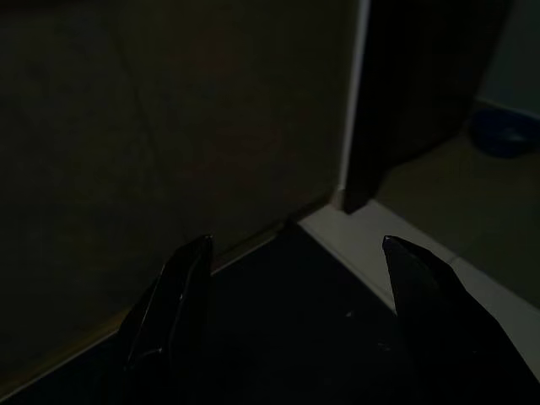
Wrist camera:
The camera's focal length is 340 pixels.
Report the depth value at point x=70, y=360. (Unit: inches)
33.3 in
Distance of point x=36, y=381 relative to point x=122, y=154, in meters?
0.619 m
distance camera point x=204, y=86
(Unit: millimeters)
685 mm
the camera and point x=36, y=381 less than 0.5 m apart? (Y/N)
N
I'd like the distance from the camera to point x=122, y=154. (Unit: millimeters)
664 mm
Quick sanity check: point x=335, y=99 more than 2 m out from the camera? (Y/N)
N
